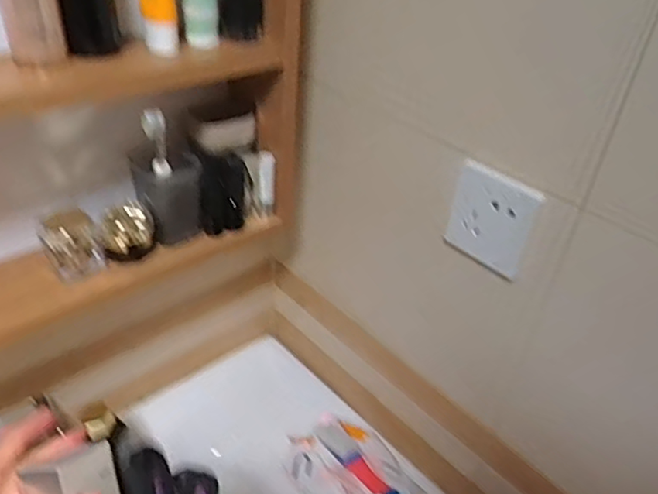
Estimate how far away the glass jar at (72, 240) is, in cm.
55.2
